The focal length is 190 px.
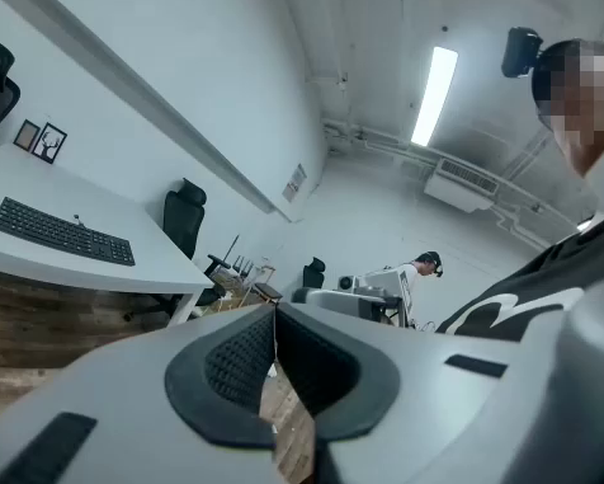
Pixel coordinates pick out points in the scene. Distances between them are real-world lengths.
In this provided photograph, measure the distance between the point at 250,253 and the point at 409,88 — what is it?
9.675 feet

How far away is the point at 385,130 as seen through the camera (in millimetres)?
2400

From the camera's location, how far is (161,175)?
3.767ft

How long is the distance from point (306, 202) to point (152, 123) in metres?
2.63

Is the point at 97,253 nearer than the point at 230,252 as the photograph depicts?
Yes

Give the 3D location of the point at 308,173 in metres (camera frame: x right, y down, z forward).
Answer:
(0.128, -1.095, 2.939)

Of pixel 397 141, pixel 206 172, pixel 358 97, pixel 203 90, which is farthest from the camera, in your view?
pixel 397 141

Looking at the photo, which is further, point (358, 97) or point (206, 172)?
point (358, 97)

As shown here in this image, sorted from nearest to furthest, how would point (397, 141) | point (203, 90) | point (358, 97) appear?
point (203, 90)
point (358, 97)
point (397, 141)

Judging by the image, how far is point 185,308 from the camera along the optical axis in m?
0.73

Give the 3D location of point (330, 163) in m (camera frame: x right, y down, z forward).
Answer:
(0.559, -1.453, 3.376)

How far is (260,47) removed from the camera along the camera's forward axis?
110.1cm

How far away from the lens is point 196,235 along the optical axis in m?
1.52

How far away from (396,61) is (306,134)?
4.612 ft

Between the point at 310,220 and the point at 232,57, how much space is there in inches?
99.06

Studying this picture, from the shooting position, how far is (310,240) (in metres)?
3.12

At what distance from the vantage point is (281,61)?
1360 mm

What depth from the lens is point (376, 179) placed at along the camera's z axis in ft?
10.31

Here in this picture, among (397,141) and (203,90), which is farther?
(397,141)

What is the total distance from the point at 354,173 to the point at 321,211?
0.93 metres

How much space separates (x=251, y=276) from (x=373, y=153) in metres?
2.81

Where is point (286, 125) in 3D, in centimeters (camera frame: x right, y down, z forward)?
(-15.3, -132.2, 191.5)

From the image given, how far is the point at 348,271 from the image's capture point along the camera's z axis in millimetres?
2915
